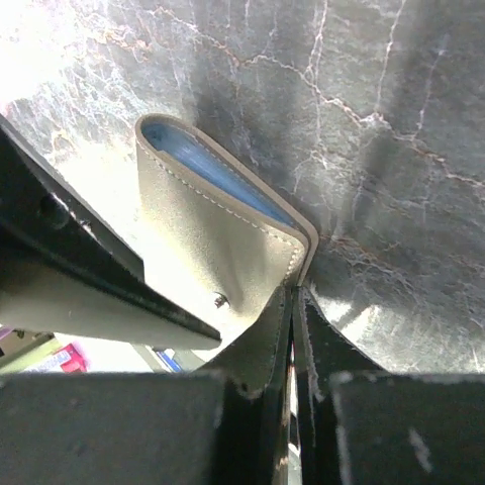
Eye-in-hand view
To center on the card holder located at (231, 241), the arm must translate left.
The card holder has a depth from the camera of 14.9 cm.
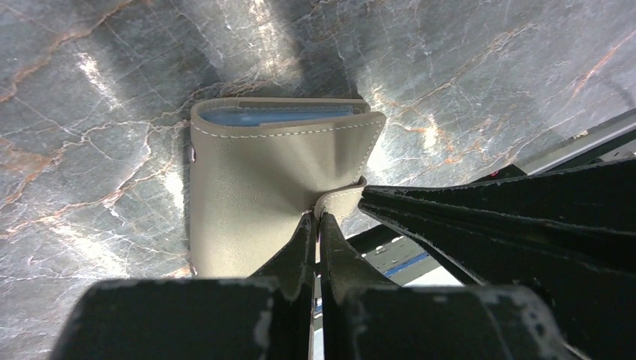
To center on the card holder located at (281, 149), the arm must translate left.
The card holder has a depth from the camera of 11.6 cm.
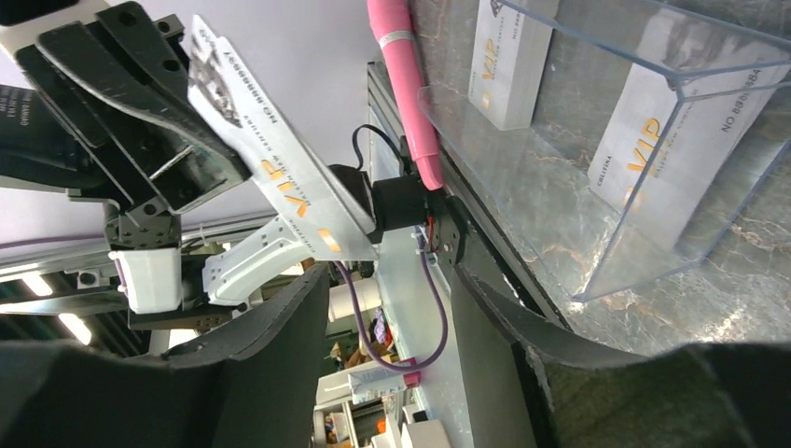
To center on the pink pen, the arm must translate right.
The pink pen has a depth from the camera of 44.3 cm.
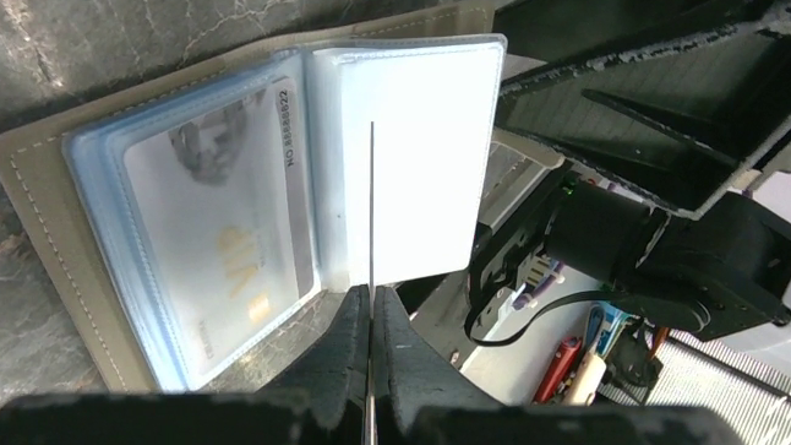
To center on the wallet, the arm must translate left.
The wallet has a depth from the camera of 16.6 cm.
